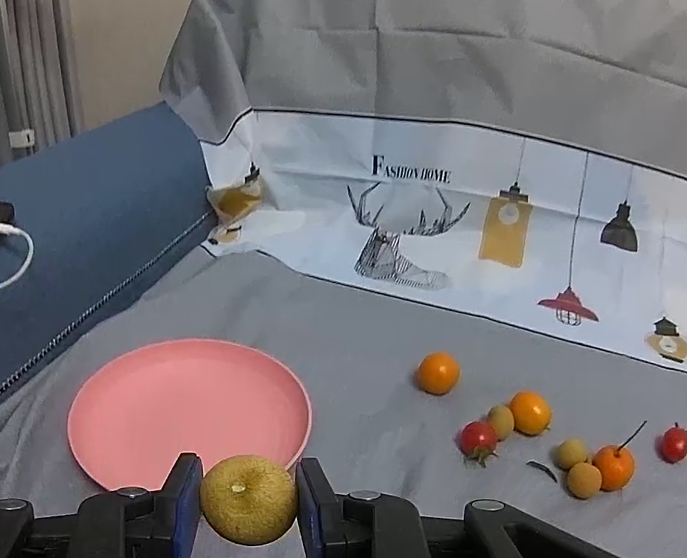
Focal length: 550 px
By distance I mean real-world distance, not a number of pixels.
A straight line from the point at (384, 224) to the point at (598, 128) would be 337 mm long.
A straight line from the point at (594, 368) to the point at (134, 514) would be 574 mm long.
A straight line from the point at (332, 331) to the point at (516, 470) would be 249 mm long.
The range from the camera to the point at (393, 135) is 767 mm.
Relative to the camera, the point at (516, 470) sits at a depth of 434 mm.
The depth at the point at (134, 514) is 90 mm.
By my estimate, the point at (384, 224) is 777 mm from the camera.
